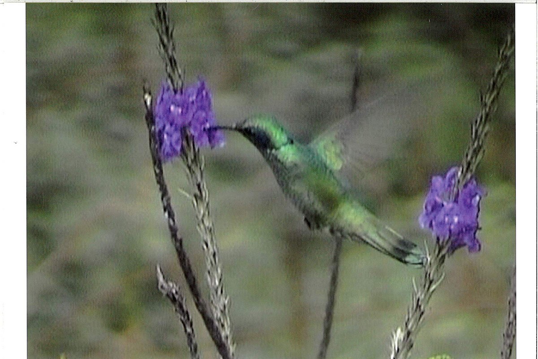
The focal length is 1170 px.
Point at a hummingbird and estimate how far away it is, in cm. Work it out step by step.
Pixel: (322, 186)
Edge pixels: (246, 119), (420, 266)
Size in the image = sqrt((420 - 246)^2 + (266 - 119)^2) = 228 px
Actual size: about 8.3 cm
Distance = focal length * actual size / size in the image = 1170 * 8.3 / 228 = 42.6 cm
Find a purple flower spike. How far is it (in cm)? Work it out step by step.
Pixel: (453, 211)
Edge pixels: (445, 174), (469, 251)
Size in the image = sqrt((469 - 445)^2 + (251 - 174)^2) = 81 px
Actual size: about 2.9 cm
Distance = focal length * actual size / size in the image = 1170 * 2.9 / 81 = 41.9 cm
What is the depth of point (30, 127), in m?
0.425
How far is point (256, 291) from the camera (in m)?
0.428
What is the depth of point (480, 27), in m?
0.435
